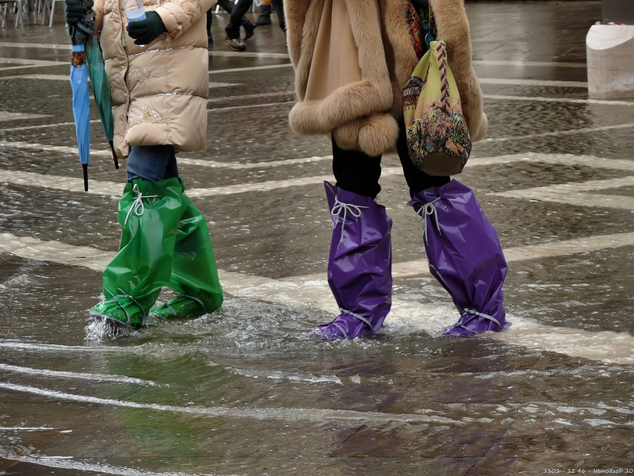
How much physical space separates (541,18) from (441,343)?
26.8 metres

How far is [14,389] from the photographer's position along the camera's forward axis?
695cm

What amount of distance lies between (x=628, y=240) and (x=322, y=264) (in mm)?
1457

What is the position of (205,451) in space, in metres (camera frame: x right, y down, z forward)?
(-0.31, 0.59, 5.68)

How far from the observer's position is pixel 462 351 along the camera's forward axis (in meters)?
7.19

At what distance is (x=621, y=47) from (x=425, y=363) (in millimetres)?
11766

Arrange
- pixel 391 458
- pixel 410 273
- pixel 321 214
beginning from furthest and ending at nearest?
pixel 321 214 > pixel 410 273 > pixel 391 458

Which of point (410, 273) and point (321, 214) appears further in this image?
point (321, 214)

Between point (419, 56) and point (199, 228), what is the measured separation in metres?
1.57

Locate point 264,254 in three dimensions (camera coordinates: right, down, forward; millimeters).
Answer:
(-261, 81, 10219)

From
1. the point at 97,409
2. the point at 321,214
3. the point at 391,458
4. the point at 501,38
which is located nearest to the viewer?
the point at 391,458

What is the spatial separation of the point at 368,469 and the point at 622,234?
4947mm

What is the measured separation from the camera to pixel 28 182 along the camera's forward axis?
14.2 m

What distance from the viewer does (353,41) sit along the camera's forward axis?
737 cm

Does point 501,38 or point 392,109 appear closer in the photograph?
point 392,109

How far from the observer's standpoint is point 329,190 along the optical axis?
7.73m

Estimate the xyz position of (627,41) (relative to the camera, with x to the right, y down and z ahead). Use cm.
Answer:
(275, -174, 1827)

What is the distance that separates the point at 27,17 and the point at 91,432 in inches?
1590

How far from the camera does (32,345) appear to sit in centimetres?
795

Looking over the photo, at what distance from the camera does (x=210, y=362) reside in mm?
7266

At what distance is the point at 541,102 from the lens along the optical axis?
18203 mm

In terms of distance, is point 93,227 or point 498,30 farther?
point 498,30

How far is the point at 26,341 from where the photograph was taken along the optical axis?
8.05m
